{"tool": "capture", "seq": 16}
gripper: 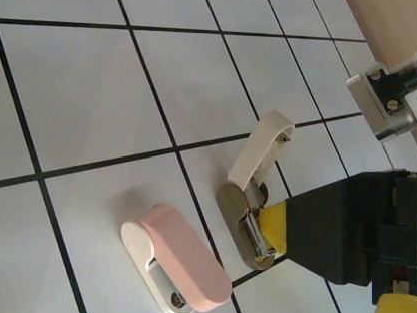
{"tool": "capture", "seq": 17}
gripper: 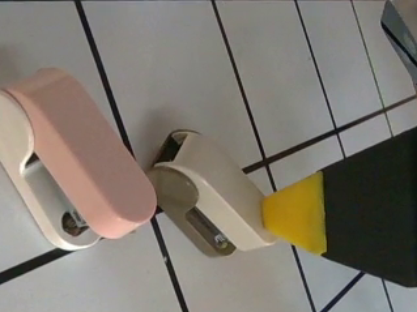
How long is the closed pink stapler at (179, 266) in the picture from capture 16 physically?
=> 6.1 centimetres
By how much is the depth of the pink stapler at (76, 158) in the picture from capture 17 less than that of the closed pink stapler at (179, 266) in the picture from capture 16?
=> 4.1 centimetres
